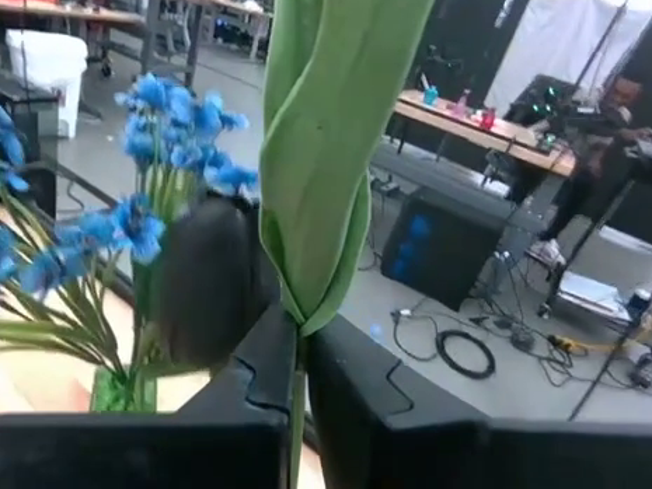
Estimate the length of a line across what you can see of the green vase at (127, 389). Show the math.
Real size ≈ 5.0 cm
Edge pixels: (93, 389), (156, 390)
Apparent size = √((156 − 93)² + (390 − 389)²) = 63 px
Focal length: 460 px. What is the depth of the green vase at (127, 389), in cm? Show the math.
Depth = focal length × real size / apparent size = 460 × 5.0 / 63 = 36.5 cm
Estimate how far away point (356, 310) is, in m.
2.12
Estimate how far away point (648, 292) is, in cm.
246.1
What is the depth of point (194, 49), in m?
4.14
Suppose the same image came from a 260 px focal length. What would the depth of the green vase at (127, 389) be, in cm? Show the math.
Depth = focal length × real size / apparent size = 260 × 5.0 / 63 = 20.6 cm
